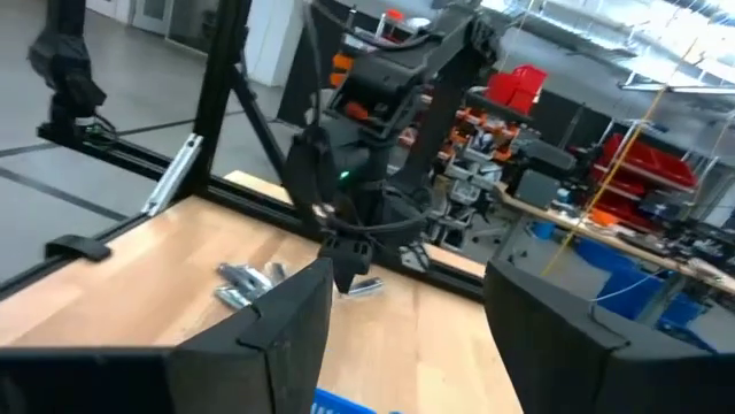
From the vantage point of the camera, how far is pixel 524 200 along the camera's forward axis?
2.113m

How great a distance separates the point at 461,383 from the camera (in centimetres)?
46.3

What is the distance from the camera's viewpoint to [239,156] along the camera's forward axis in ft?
9.819

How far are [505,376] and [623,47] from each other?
5026mm

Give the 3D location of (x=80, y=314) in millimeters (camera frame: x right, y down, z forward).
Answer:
(-277, 102, 353)

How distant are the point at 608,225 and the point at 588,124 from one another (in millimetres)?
2256

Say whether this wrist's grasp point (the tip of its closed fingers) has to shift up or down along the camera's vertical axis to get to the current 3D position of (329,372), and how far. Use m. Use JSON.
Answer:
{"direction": "down", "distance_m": 0.160}

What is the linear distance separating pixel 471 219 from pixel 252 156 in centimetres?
188.3

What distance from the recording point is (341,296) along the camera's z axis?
1.771 feet

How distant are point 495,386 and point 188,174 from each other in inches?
22.31

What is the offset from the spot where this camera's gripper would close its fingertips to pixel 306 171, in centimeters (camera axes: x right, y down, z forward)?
(-6.9, -5.3, 23.6)

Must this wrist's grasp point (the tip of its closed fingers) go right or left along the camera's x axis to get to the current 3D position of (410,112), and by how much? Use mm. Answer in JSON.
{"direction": "right", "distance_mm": 31}

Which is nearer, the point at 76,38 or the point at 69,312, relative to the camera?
the point at 69,312

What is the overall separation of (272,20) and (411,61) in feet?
15.534

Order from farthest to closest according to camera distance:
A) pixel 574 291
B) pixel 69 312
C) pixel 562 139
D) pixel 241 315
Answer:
pixel 562 139, pixel 574 291, pixel 69 312, pixel 241 315

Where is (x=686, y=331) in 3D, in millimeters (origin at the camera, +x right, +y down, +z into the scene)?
(2372, 920, 2744)

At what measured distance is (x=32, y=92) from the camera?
2.878 m

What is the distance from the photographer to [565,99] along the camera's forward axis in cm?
417.2

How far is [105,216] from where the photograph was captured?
1861 millimetres

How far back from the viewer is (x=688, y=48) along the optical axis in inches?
157.46

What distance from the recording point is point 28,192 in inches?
71.44

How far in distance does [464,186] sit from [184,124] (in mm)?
2567

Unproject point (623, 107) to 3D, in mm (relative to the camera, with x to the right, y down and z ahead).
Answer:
(3043, -1211, 4401)

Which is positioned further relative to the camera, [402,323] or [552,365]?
[402,323]

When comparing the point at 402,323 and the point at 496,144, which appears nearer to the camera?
the point at 402,323

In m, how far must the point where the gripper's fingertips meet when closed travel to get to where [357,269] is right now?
0.279

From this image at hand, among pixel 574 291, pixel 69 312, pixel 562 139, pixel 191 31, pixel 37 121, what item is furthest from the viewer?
pixel 191 31
